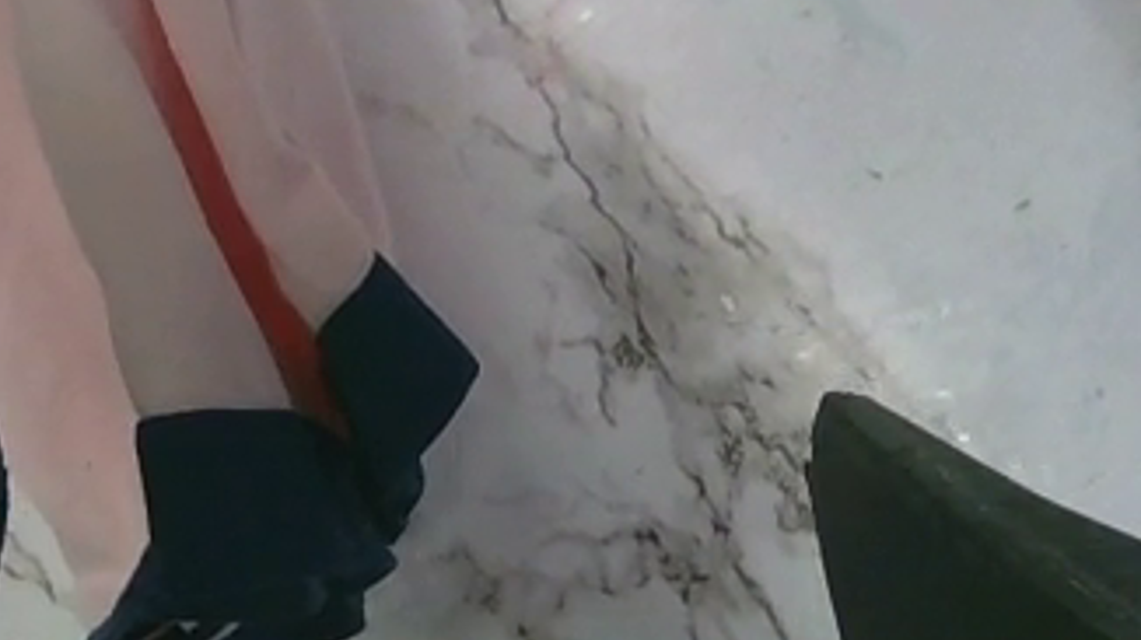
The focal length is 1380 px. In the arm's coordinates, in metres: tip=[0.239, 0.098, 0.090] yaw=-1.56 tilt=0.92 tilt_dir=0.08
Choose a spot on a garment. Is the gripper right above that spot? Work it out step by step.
Garment: pixel (47, 8)
Spot straight below the gripper: (401, 433)
Error right in the image ≈ -0.030 m
Error up in the image ≈ 0.041 m
Image right, in the arm's axes = (cos(yaw), sin(yaw)) = (cos(-1.56), sin(-1.56)) = (0.011, -1.000)
Image up, in the arm's axes = (-sin(yaw), cos(yaw)) = (1.000, 0.011)
Move = error right × image right + error up × image up = -0.030 × (0.011, -1.000) + 0.041 × (1.000, 0.011) = (0.041, 0.030) m
New position = tip + move = (0.239, 0.098) + (0.041, 0.030) = (0.280, 0.128) m
Distance to move = √(0.041² + 0.030²) = 0.051 m
Lined up (within 0.02 m)? 0.051 ≥ 0.02, so no
